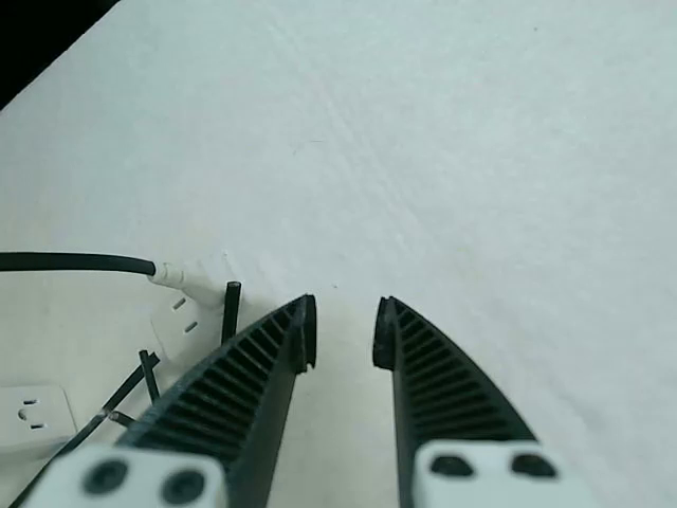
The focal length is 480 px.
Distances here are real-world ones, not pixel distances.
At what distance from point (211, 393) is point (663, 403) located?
0.458 ft

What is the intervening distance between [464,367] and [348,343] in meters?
0.092

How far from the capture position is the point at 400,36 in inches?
8.40

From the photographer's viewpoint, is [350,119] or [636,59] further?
[350,119]

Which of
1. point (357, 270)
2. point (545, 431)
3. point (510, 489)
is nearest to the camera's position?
point (510, 489)

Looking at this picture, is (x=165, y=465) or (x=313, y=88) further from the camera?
(x=313, y=88)

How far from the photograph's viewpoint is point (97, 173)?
26.5cm

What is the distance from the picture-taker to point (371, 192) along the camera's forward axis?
202mm

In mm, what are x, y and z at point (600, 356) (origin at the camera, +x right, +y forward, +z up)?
(88, 159, -35)

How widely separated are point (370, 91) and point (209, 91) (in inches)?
3.47

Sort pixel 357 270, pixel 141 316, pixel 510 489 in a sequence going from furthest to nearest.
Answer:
pixel 141 316 → pixel 357 270 → pixel 510 489

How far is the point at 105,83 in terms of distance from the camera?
0.916 feet

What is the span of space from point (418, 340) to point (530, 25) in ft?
0.483

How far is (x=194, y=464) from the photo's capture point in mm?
75

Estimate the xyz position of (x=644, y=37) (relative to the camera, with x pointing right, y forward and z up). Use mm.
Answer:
(114, 175, 77)

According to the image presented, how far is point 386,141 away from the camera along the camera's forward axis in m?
0.204

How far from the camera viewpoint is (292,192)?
0.216m

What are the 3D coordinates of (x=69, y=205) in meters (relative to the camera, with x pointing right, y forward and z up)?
(-0.146, 0.268, 0.023)

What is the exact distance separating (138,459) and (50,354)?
209 millimetres

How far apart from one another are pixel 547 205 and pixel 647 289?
42mm

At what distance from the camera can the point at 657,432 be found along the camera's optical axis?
0.487 ft

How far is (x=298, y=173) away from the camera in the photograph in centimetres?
21.7
